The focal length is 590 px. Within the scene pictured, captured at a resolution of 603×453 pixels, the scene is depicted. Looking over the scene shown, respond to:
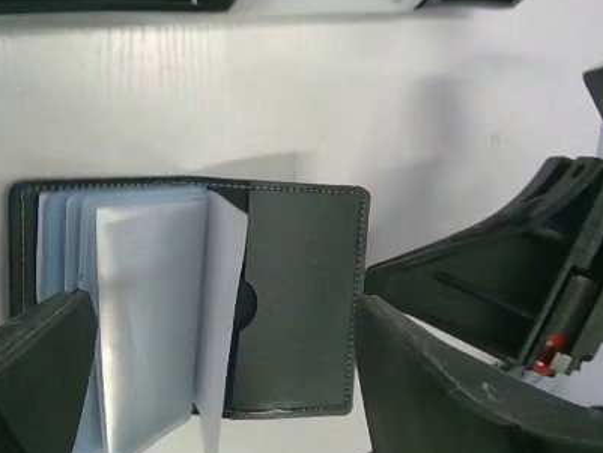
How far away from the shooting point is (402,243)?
1.253 feet

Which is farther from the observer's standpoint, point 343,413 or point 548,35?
point 548,35

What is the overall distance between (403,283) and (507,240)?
52mm

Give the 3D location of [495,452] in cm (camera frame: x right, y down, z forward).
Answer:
(2.1, 2.4, 6.6)

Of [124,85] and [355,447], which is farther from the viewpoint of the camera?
[355,447]

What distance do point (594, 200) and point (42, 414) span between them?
0.248m

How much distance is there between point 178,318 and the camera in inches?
9.03

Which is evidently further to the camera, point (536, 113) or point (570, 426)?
point (536, 113)

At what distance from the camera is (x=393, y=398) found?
0.355 feet

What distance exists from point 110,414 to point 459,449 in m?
0.164

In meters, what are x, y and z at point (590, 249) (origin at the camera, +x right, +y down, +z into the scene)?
(0.126, 0.010, 0.272)

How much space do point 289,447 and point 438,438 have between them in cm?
26.1

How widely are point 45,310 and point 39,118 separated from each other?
0.091 meters

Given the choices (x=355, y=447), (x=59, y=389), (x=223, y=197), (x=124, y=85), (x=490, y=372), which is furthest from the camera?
(x=355, y=447)

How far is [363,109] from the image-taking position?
32.4cm

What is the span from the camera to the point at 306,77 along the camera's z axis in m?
0.283

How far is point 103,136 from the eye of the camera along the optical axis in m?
0.204

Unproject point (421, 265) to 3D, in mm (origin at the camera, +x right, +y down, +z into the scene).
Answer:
(58, 19, 297)

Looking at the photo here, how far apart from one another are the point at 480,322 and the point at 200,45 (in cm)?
18.4

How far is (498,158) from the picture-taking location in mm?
473

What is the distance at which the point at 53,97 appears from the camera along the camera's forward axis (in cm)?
18.7

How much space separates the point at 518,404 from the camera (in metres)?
0.081

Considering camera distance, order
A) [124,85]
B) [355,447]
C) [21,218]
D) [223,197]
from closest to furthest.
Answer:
[21,218] → [124,85] → [223,197] → [355,447]
